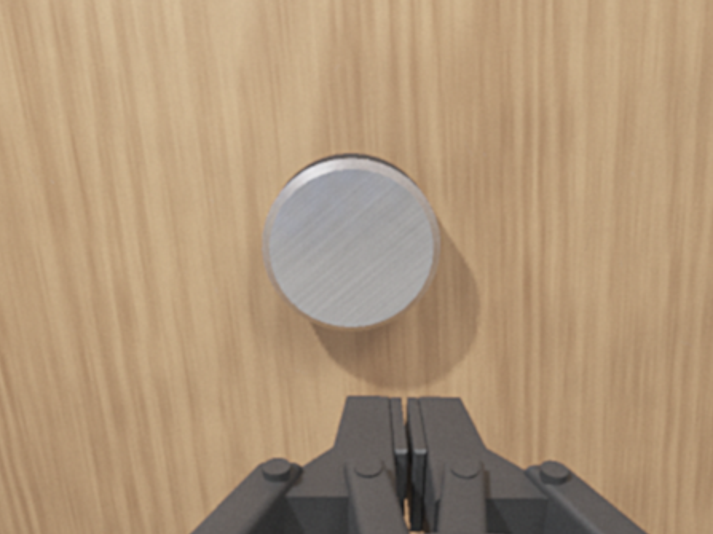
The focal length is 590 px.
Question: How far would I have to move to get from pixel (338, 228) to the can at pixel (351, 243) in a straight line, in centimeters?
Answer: 0.9 centimeters or so.

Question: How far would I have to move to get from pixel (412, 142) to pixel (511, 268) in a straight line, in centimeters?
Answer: 8.7 centimeters or so.

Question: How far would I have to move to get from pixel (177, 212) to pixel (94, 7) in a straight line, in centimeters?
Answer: 10.3 centimeters or so.

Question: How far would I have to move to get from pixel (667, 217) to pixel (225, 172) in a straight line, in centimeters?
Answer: 23.4 centimeters or so.

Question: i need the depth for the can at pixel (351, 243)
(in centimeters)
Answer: 27.8 centimeters, roughly.

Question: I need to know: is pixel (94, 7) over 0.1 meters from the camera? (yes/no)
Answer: Yes.

